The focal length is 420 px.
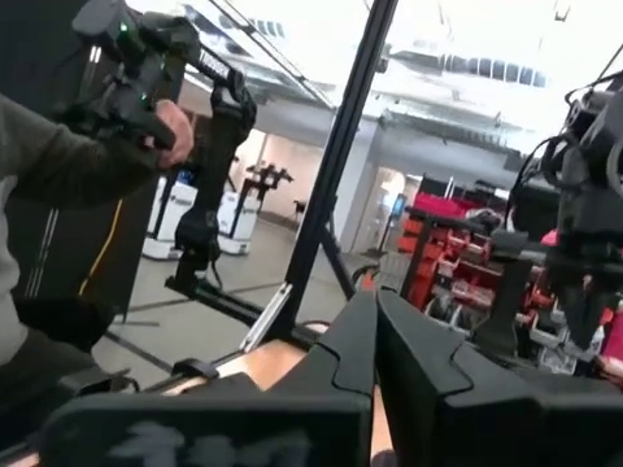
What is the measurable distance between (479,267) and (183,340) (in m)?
1.67

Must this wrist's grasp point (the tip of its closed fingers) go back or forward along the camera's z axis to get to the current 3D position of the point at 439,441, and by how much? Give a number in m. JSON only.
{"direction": "back", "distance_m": 0.050}

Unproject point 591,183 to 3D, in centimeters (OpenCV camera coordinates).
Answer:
(25.8, -4.6, 37.4)

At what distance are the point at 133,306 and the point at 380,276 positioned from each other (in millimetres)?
1558

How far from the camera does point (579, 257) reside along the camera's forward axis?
14.72 inches

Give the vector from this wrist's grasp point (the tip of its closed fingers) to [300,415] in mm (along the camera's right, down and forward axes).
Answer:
(-17, -4, -74)

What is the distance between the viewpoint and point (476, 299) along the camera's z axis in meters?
2.11

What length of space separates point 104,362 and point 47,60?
4.186 ft

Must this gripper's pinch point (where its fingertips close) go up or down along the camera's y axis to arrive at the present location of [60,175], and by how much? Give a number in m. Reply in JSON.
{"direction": "up", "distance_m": 0.096}

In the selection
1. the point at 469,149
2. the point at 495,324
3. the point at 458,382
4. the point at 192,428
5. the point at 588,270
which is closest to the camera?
the point at 192,428

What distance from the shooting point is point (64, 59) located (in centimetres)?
165.2

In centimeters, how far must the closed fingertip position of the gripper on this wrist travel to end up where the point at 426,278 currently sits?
239.2

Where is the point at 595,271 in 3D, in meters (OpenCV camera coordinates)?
(0.258, 0.035, 0.367)

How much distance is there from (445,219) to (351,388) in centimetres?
238.2

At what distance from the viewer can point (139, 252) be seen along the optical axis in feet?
7.78

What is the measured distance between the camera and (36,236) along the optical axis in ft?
6.11

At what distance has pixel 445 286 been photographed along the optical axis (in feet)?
7.42

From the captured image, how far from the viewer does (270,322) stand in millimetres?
742

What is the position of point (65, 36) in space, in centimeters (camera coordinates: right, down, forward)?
(-93.4, -74.8, 163.5)

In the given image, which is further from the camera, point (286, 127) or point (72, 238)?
point (286, 127)

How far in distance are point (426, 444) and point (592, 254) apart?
0.38 metres

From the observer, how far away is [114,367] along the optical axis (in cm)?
192.7

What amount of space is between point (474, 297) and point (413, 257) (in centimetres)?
47.0

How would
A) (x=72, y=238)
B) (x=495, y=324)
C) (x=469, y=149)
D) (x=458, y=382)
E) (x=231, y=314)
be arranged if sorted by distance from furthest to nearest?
(x=469, y=149) > (x=72, y=238) > (x=231, y=314) > (x=495, y=324) > (x=458, y=382)

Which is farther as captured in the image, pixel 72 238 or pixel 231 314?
pixel 72 238

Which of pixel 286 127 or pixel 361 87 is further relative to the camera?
pixel 286 127

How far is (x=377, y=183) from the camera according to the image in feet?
15.03
